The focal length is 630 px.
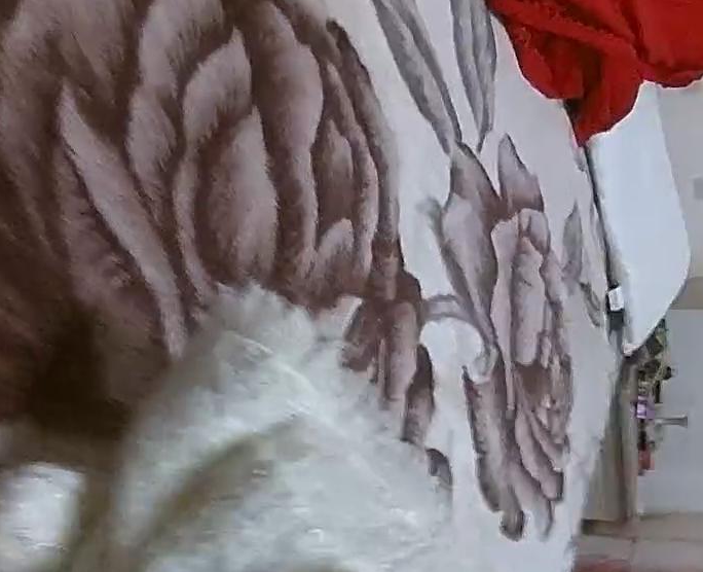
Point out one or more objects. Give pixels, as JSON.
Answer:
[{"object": "white fluffy garment", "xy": [296, 519]}]

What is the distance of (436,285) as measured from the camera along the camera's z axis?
45.9cm

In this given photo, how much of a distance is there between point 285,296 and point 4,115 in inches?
6.24

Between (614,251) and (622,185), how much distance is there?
0.422 feet

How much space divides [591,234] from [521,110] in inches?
14.73

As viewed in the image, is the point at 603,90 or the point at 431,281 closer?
the point at 431,281

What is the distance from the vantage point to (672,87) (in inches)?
48.83

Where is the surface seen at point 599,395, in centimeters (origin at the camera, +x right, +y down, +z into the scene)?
(43.8, 17.7, 103.7)

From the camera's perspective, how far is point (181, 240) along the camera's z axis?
240 millimetres

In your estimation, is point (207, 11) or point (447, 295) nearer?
point (207, 11)

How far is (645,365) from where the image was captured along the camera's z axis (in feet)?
4.81

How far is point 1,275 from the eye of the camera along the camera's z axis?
16.8 centimetres

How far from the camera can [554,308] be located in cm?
78.7

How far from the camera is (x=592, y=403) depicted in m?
0.98

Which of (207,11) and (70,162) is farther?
(207,11)

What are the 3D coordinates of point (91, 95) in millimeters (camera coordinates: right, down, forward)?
(-90, -72, 205)

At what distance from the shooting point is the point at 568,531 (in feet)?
2.67

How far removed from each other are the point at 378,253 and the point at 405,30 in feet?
0.65
